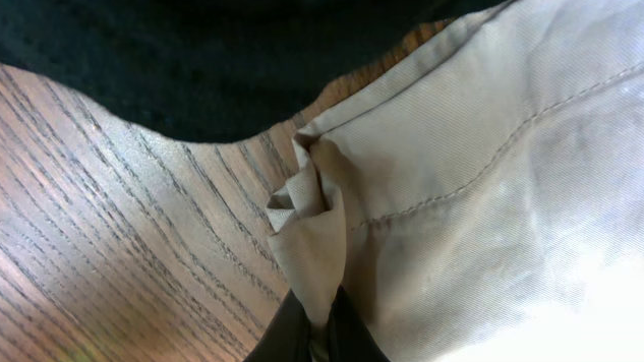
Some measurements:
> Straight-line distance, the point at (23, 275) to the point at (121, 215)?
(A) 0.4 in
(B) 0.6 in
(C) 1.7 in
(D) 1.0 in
C
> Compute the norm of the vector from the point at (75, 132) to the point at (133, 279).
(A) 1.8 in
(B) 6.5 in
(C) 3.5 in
A
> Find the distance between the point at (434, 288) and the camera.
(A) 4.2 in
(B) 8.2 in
A
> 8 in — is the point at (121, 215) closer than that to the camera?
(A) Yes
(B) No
A
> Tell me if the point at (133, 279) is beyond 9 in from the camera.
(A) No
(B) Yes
A
